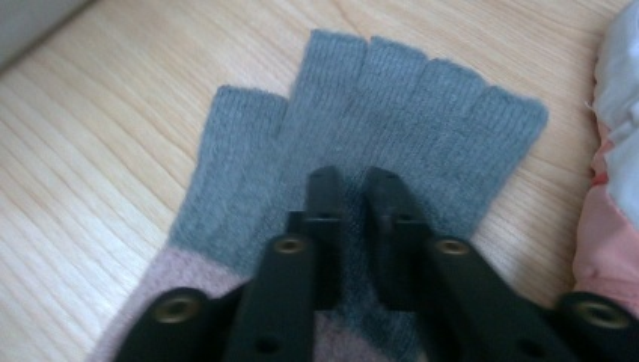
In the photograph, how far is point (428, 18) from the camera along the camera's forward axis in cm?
14.6

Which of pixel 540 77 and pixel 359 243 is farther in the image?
pixel 540 77

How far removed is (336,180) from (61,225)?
4.06 inches

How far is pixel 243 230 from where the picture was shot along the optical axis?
0.309 feet

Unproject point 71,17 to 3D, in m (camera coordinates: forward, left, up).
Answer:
(0.150, 0.114, 0.075)

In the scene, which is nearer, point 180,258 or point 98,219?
point 180,258

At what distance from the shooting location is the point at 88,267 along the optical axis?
0.369ft

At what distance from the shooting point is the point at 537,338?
0.05 metres

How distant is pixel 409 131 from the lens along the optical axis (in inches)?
3.98

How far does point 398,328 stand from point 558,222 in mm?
75

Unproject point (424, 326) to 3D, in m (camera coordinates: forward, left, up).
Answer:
(0.067, -0.022, -0.030)

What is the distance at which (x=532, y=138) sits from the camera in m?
0.10

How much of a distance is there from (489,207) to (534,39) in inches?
3.52

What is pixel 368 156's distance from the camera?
100 millimetres

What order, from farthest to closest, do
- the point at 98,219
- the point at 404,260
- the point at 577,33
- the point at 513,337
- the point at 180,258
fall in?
the point at 577,33, the point at 98,219, the point at 180,258, the point at 404,260, the point at 513,337

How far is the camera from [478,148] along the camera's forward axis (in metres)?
0.10

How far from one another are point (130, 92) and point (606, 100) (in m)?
0.18

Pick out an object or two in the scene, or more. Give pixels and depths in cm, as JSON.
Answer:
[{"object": "grey fingerless glove", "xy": [377, 113], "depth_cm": 10.5}]
